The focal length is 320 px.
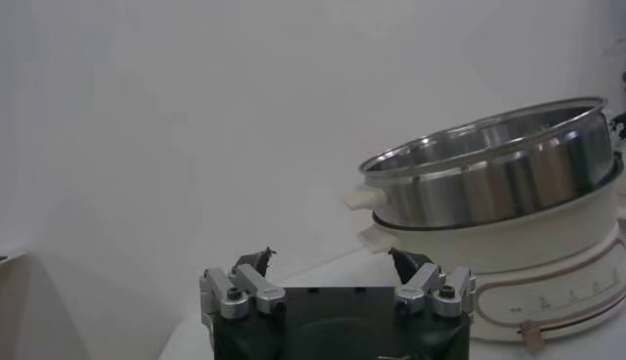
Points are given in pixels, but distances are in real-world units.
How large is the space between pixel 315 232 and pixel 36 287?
592 millimetres

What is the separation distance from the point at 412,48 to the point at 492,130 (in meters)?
0.310

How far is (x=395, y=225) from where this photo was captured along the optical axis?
0.380 meters

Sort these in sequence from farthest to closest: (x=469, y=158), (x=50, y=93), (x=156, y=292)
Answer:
(x=156, y=292) > (x=50, y=93) > (x=469, y=158)

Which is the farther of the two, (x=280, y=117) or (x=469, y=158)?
(x=280, y=117)

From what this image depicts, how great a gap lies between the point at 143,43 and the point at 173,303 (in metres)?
0.545

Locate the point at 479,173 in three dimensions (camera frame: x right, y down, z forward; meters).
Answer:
(0.156, -0.007, 0.302)

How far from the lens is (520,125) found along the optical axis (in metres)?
0.473

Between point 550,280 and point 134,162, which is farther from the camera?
point 134,162

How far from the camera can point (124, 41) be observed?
2.012 feet

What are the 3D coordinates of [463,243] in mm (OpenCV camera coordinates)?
(151, 63, 325)

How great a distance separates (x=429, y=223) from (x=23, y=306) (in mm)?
823

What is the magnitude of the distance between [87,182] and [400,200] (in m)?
0.623

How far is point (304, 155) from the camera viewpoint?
0.706m

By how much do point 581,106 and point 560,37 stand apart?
546mm

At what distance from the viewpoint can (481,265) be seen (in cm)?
32.4

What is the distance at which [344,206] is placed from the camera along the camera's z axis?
738 millimetres

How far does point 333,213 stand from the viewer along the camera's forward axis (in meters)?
0.736

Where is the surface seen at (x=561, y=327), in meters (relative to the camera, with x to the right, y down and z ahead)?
(0.240, 0.142, 0.309)

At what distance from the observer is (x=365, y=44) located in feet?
2.275

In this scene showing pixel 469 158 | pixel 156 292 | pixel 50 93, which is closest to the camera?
pixel 469 158

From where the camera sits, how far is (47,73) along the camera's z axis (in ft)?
1.974
